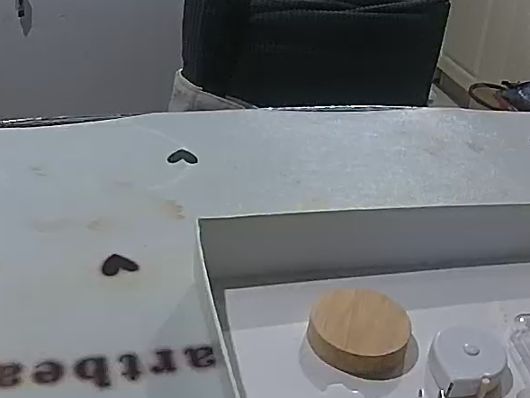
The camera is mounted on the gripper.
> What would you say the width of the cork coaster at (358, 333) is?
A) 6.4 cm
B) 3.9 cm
A
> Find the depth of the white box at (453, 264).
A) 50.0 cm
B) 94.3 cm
A
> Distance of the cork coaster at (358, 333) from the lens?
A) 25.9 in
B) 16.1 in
B
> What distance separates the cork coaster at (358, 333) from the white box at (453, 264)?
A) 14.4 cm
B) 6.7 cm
A
